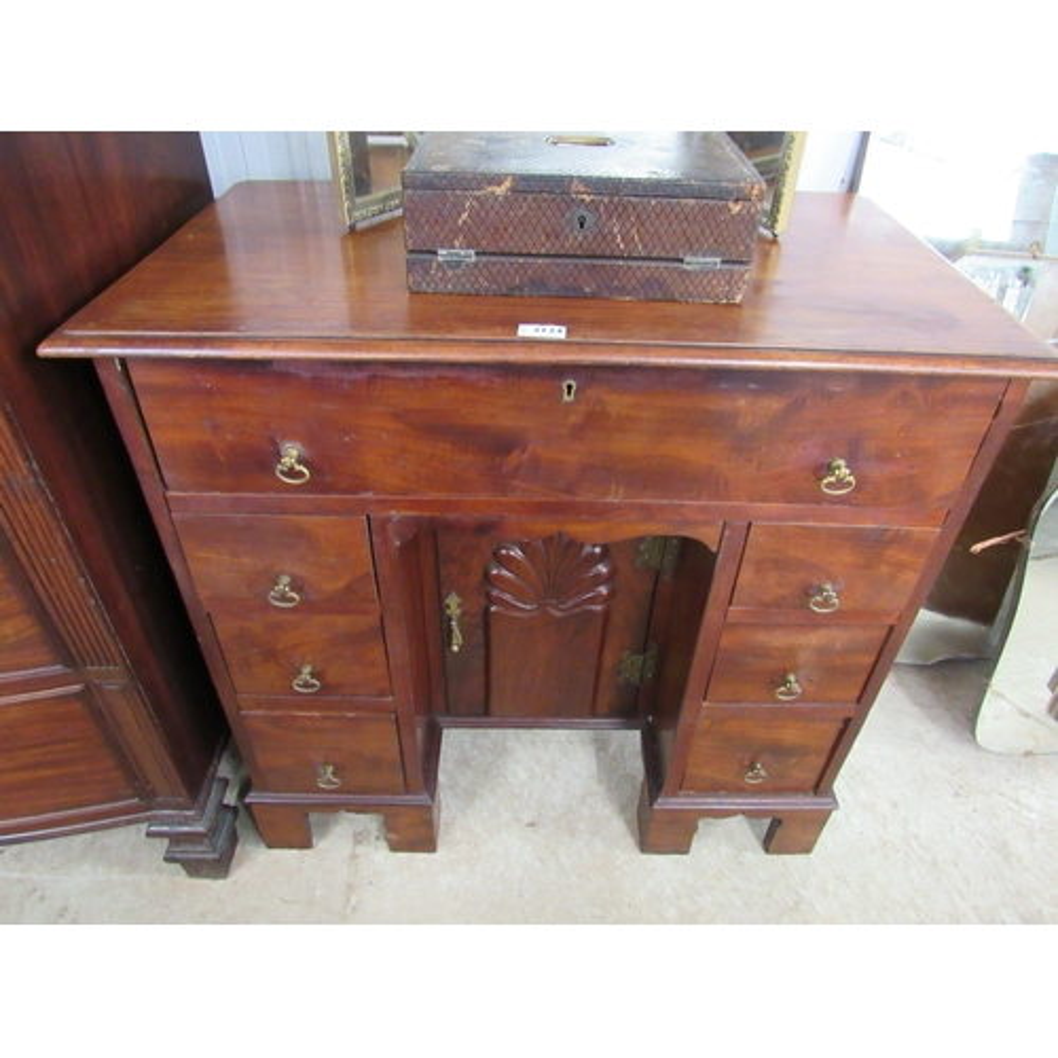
**If I set the drawer front at (568,430) beside the carved shell motif at (549,576), which one is bigger? Use a full sentence.**
Looking at the drawer front at (568,430) and the carved shell motif at (549,576), the one that is larger in reality is the drawer front.

**In this picture, how far from the camera is the drawer front at (568,430)? Use a full sentence.**
The camera is separated from the drawer front at (568,430) by 90.9 cm.

**Longest visible extent of the box lid at (585,166)? Use a full sentence.**
Lengthwise, the box lid at (585,166) comes in at around 30.2 cm.

**Next: overall length of the antique wooden box at (582,216). Use a full sentence.**
The real-world length of the antique wooden box at (582,216) comes to approximately 30.9 cm.

